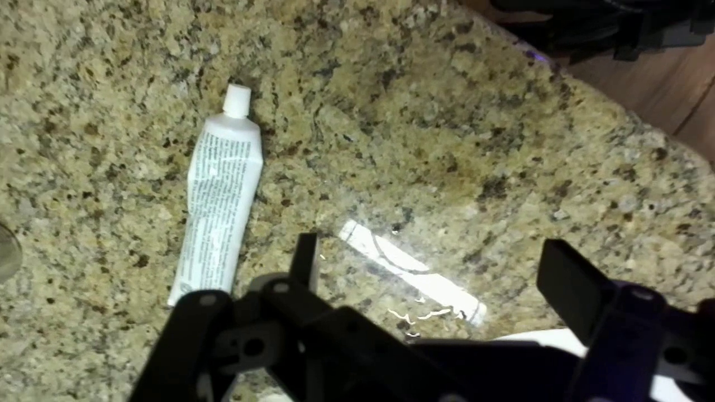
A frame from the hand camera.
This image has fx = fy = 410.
Operator: Please report how much more distance separates the camera from the point at (639, 79) than from the white tube at (218, 207). Report lengths in mm. Roughly is fine. Answer in JSON.
Robot: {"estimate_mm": 763}
Operator: Quick one: depth of the point at (473, 225) in mm? Roughly is fine. Answer in JSON.
Robot: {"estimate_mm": 282}
Operator: What's the distance from my viewpoint to the point at (38, 365) in mm? Roughly is fine. Answer in JSON.
Robot: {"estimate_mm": 352}
Operator: Could you estimate how far the point at (81, 116) is from the camera in mm? Roughly is fine. Answer in JSON.
Robot: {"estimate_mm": 309}
Operator: Figure out whether the point at (93, 277) or the point at (241, 71) is nearer the camera. Answer in JSON.
Robot: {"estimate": "point at (241, 71)"}
